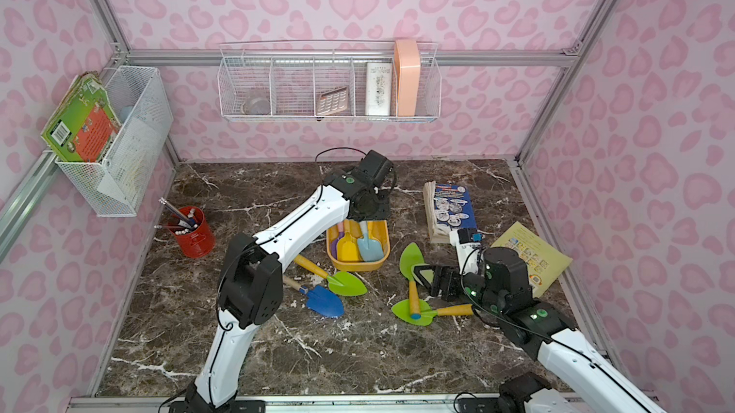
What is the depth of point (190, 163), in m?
1.247
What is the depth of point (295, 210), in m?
0.610
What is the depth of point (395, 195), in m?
1.140
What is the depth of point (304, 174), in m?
1.202
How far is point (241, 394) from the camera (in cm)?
78.9
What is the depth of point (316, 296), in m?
0.922
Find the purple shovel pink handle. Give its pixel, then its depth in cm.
(334, 244), 100.6 cm
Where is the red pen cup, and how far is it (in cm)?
(187, 224), 97.0 cm
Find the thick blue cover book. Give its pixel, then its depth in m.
(449, 208), 1.072 m
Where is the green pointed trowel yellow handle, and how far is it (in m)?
(341, 282), 0.946 m
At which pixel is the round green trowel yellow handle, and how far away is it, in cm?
(402, 309), 89.4 cm
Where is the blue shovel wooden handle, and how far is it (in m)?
(321, 299), 0.918 m
